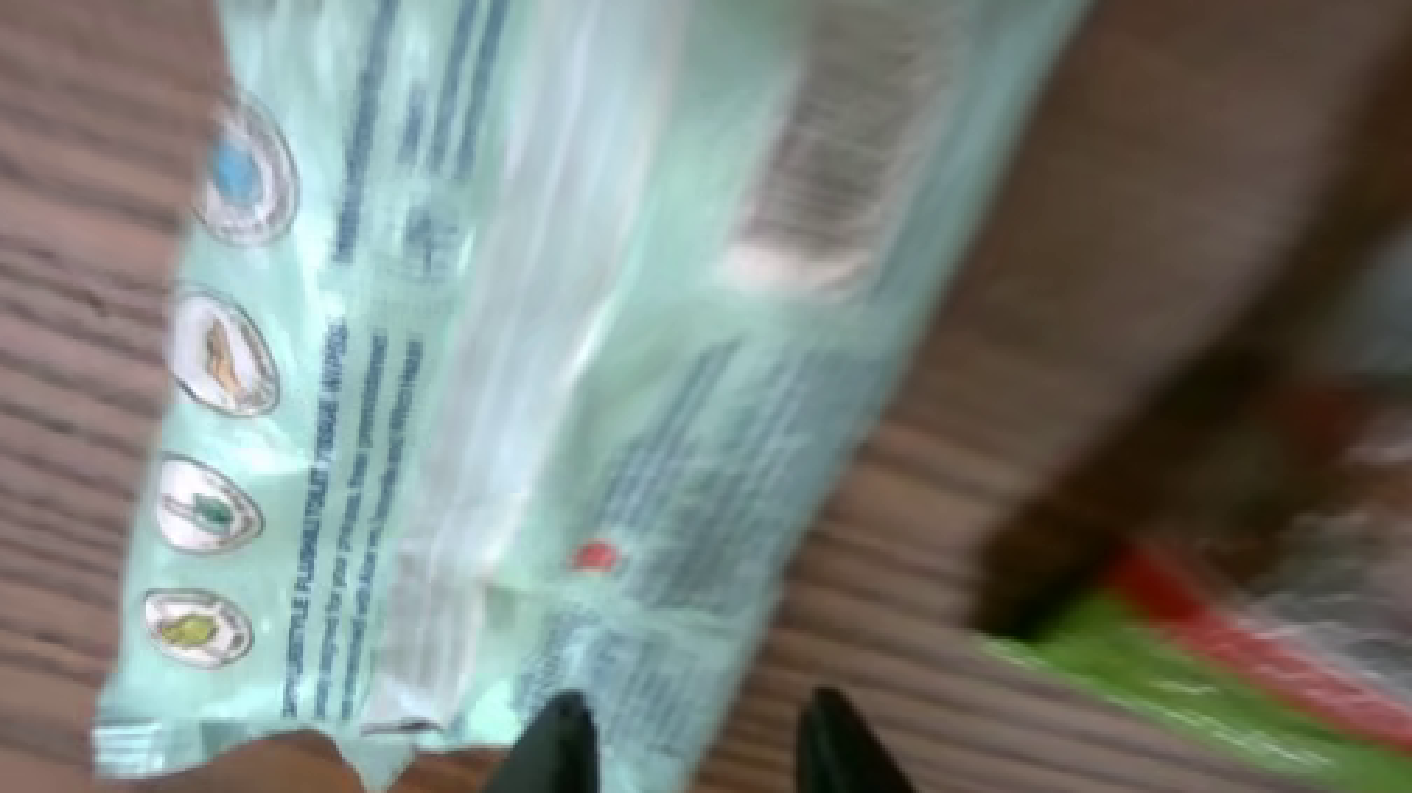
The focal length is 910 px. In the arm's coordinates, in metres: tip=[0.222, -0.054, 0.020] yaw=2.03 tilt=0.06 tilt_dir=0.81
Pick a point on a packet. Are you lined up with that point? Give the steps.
Packet: at (617, 144)
Spot straight below the gripper: (690, 530)
Offset right in the image ≈ -0.008 m
Offset up in the image ≈ 0.053 m
Image right, in the arm's axes = (cos(yaw), sin(yaw)) = (cos(2.03), sin(2.03)) = (-0.443, 0.896)
Image up, in the arm's axes = (-sin(yaw), cos(yaw)) = (-0.896, -0.443)
Move = offset right × image right + offset up × image up = -0.008 × (-0.443, 0.896) + 0.053 × (-0.896, -0.443) = (-0.044, -0.031) m
New position = tip + move = (0.222, -0.054) + (-0.044, -0.031) = (0.178, -0.085) m
Distance to move = √((-0.044)² + (-0.031)²) = 0.054 m
Lined up (within 0.02 m)? 0.054 ≥ 0.02, so no
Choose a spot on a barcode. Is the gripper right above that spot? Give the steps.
Barcode: at (808, 245)
Spot straight below the gripper: (690, 530)
Offset right in the image ≈ 0.014 m
Offset up in the image ≈ 0.041 m
Image right, in the arm's axes = (cos(yaw), sin(yaw)) = (cos(2.03), sin(2.03)) = (-0.443, 0.896)
Image up, in the arm's axes = (-sin(yaw), cos(yaw)) = (-0.896, -0.443)
Move = offset right × image right + offset up × image up = 0.014 × (-0.443, 0.896) + 0.041 × (-0.896, -0.443) = (-0.043, -0.006) m
New position = tip + move = (0.222, -0.054) + (-0.043, -0.006) = (0.179, -0.060) m
Distance to move = √((-0.043)² + (-0.006)²) = 0.043 m
Lined up (within 0.02 m)? 0.043 ≥ 0.02, so no
